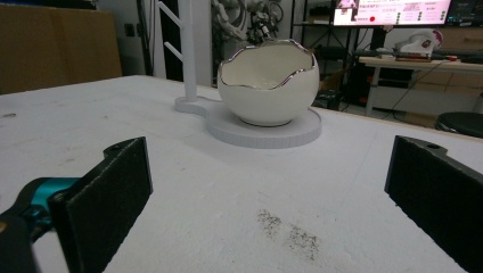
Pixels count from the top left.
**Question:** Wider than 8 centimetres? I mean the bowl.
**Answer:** yes

